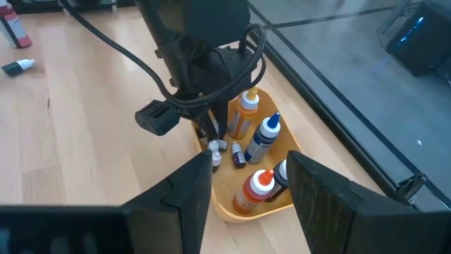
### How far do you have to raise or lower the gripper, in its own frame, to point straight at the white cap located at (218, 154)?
down by 4.2 inches

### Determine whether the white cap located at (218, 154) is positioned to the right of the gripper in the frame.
no

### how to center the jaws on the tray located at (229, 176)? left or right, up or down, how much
left by 0.1 inches, then down by 6.0 inches

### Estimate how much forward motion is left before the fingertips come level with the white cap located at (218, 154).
8.4 inches

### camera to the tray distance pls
14.7 inches

